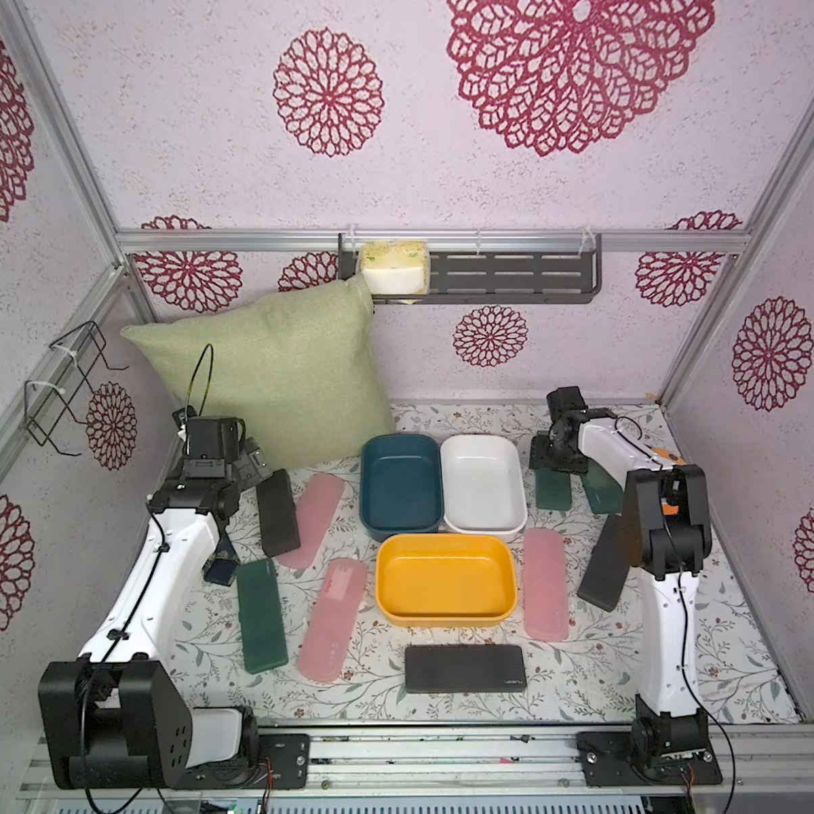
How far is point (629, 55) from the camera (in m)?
0.754
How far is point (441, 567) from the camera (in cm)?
96.9
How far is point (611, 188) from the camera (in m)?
0.903
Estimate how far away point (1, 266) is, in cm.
70.0
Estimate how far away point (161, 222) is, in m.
0.934
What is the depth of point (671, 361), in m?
1.197
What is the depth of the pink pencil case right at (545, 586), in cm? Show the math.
Edges: (545, 528), (545, 643)
Actual size ≈ 22.4 cm
Apparent size = 643 - 528 = 115 px
Focal length ≈ 500 px
Distance from the camera = focal length · actual size / apparent size = 500 · 22.4 / 115 = 97.4 cm
